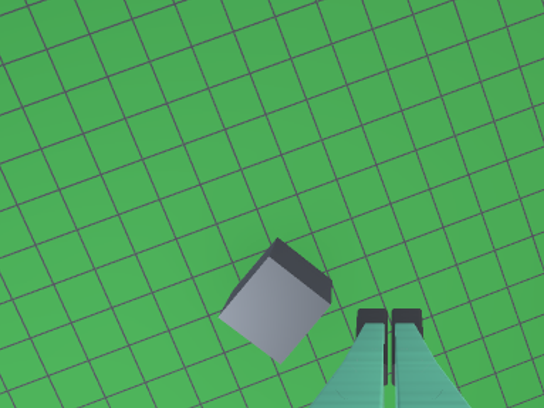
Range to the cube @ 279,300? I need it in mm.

approx. 210 millimeters

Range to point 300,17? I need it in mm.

approx. 217 millimeters

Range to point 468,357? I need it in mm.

approx. 234 millimeters

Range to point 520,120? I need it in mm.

approx. 214 millimeters

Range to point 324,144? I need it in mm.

approx. 225 millimeters

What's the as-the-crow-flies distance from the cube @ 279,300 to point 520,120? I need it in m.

approx. 0.112 meters

